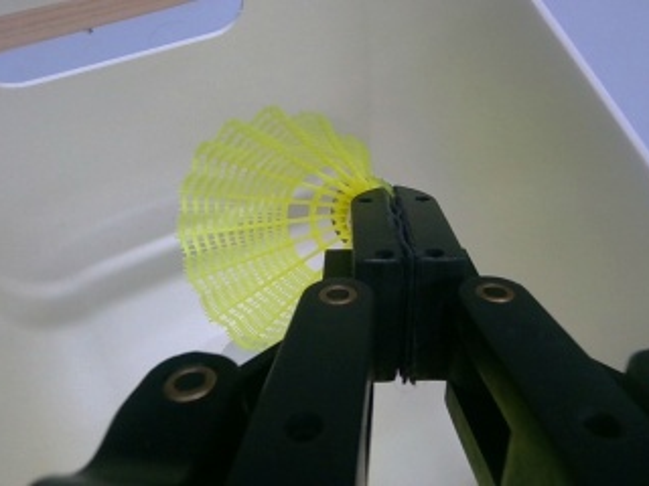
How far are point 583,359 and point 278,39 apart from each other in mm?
150

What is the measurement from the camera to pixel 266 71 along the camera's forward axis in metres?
0.177

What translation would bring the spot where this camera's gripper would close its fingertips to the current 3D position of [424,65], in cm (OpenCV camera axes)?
(2.2, -5.8, 4.6)

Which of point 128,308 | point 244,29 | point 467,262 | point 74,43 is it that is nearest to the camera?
point 467,262

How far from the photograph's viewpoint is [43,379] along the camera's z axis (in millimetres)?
195

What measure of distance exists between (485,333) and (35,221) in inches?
7.60

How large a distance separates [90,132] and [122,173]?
0.090 ft

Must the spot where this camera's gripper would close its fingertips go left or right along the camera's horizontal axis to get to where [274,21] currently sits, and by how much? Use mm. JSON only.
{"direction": "left", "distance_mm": 31}

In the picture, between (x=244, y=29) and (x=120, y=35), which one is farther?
(x=120, y=35)

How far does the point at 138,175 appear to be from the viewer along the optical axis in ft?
0.654

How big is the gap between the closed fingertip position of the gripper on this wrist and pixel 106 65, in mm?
109

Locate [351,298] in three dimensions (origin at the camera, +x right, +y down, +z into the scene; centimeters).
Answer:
(0.5, 1.0, 8.0)

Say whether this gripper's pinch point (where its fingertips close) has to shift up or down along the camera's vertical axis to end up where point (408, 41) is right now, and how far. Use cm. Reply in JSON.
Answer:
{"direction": "up", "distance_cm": 6.5}

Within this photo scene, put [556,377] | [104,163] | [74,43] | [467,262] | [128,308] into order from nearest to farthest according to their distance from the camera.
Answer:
[556,377] < [467,262] < [104,163] < [128,308] < [74,43]

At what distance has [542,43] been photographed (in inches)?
11.34

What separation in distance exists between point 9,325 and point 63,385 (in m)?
0.034

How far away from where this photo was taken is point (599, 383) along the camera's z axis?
0.179ft

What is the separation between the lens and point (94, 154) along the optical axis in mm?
180

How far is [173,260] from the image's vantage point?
0.219 meters

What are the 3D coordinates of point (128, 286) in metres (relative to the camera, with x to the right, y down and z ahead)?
(-0.091, 0.020, 0.213)

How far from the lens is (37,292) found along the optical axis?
0.204 meters

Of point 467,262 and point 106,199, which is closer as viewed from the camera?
point 467,262

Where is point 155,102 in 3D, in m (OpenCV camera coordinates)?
(-0.063, -0.053, 0.170)

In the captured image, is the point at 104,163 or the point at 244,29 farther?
the point at 104,163

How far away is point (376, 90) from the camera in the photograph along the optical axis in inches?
7.05

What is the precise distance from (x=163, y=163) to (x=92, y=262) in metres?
0.059

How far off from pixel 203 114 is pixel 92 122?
4.1 cm
